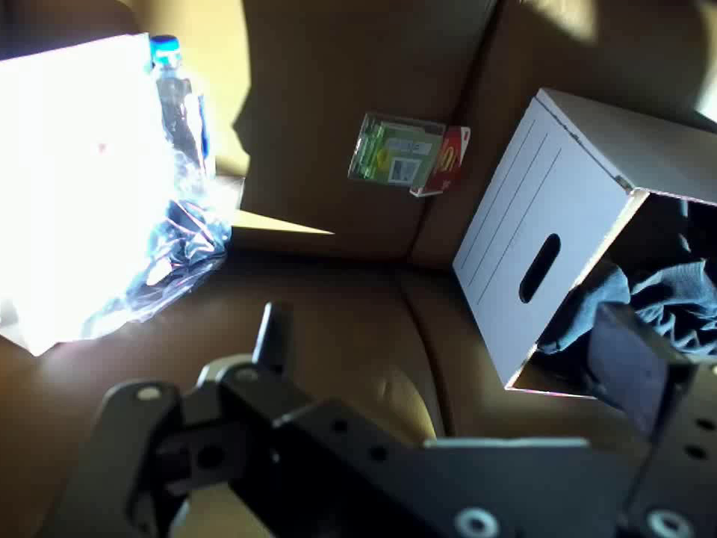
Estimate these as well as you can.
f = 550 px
distance from camera to point 343,282? About 855 mm.
Give me the depth of point 543,400. About 777 mm.
Tell me how far into the scene point 440,262 sits, measured from the camera. About 901 mm.
What's the range from the camera to point 79,352? About 609 mm.
What's the distance to point 115,226 from the camera position? About 571 mm.
Let me know the depth of point 689,178. About 621 mm.
Find the distance between point 486,195 and the camera. About 826 mm.
Can you estimate how far point 79,352 is from point 689,178? About 710 mm.
